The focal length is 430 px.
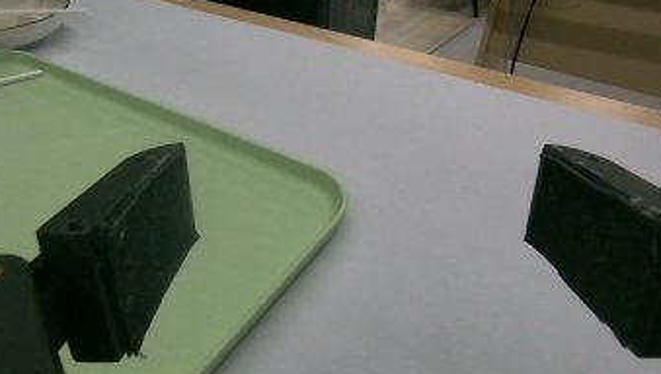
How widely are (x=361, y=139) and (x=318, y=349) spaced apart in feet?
0.574

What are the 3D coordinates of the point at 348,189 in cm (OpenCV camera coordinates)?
(1.1, 0.2, 26.7)

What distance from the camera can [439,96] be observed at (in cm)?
38.4

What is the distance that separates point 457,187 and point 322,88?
0.169m

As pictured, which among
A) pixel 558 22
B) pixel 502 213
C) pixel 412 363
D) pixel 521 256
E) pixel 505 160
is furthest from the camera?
pixel 558 22

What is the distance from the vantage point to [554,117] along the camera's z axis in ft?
1.184

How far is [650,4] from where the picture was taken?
1.149 m

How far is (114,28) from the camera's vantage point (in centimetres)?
48.3

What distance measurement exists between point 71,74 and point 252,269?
10.62 inches

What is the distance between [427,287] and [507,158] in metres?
0.144

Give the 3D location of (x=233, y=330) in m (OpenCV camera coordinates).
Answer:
(-0.039, 0.057, 0.170)

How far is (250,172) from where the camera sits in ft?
0.887

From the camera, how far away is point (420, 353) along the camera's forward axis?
178mm

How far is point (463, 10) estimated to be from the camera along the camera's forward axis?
294.1cm

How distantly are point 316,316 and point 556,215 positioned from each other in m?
0.122

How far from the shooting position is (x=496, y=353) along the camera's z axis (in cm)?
17.9

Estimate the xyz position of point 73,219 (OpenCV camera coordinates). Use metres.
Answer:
(-0.041, 0.005, 0.069)

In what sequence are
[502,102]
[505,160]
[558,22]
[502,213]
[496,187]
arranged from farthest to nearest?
[558,22]
[502,102]
[505,160]
[496,187]
[502,213]

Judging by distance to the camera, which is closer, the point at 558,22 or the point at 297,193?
the point at 297,193

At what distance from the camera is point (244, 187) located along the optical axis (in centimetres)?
25.9

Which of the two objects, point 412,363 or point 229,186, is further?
point 229,186

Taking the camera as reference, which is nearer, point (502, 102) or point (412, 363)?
point (412, 363)

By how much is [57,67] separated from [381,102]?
0.280 m
